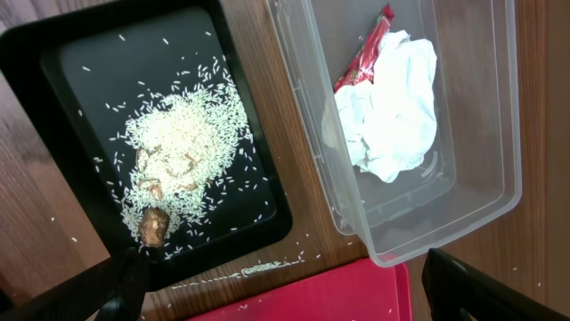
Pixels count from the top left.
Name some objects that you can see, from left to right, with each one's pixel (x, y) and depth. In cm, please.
black tray: [77, 77]; 27.5 cm
brown chunk: [145, 183]; 31.2 cm
brown chunk: [153, 226]; 30.6 cm
brown chunk: [156, 190]; 31.6 cm
red shiny wrapper: [360, 69]; 31.4 cm
red cutting board: [362, 290]; 42.1 cm
white crumpled tissue: [388, 125]; 32.8 cm
clear plastic container: [470, 176]; 36.1 cm

